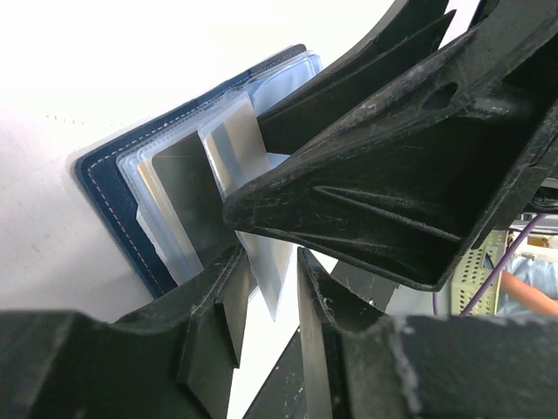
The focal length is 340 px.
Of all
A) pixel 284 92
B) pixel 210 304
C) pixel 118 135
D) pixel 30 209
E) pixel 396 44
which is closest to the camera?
pixel 210 304

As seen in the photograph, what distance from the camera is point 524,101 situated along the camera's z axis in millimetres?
84

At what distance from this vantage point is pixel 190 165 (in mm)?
142

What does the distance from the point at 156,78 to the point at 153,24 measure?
0.068 ft

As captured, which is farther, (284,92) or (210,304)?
(284,92)

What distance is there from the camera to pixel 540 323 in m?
0.03

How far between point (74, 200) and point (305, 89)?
0.11 metres

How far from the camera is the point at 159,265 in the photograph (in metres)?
0.14

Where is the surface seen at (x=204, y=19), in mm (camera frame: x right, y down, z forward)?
(-35, -86, 152)

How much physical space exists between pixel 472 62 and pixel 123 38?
0.379ft

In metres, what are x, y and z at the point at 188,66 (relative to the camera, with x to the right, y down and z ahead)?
(-0.041, -0.063, 0.147)

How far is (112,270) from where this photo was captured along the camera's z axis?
0.414ft

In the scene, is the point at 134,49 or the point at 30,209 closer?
the point at 30,209

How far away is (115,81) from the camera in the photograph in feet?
0.40

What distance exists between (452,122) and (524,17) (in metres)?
0.03

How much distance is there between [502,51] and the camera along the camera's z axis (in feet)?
0.26

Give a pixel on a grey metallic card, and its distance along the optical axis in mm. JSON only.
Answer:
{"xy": [179, 187], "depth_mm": 138}

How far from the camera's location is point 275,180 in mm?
112
